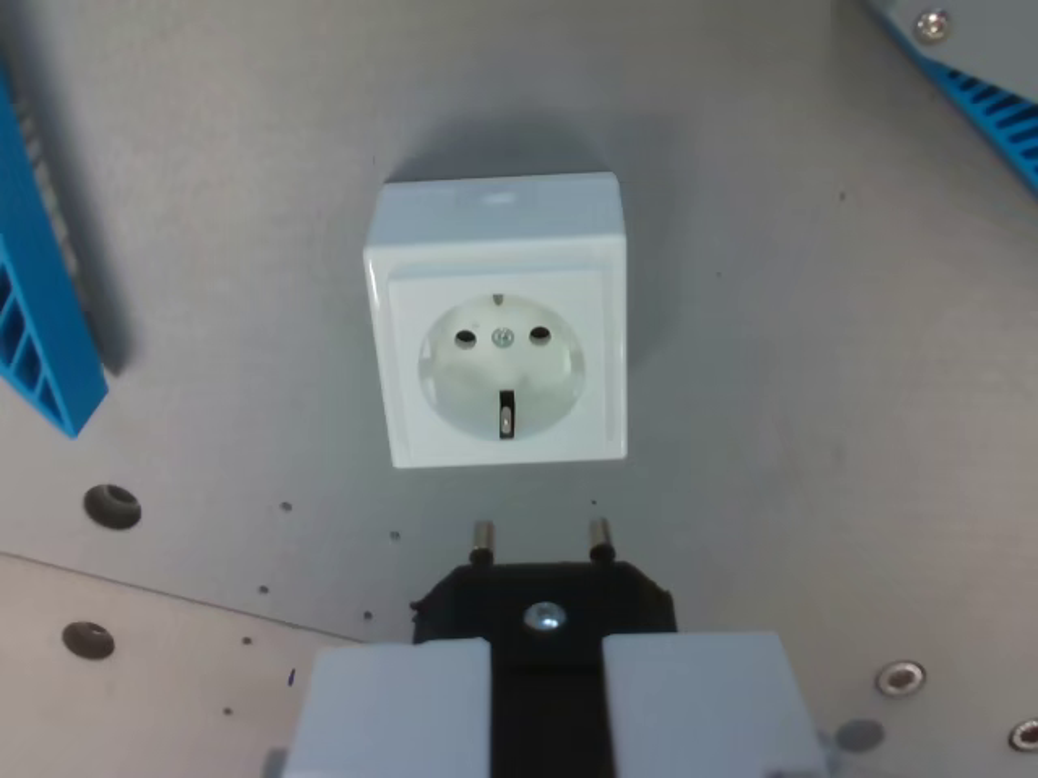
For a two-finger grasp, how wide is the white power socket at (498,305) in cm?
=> 5.9 cm.
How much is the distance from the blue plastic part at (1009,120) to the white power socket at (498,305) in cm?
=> 12.6 cm.
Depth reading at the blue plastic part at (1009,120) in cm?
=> 22.9 cm.
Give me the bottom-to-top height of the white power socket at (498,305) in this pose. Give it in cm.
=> 5.1 cm.
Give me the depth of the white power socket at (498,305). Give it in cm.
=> 24.1 cm.
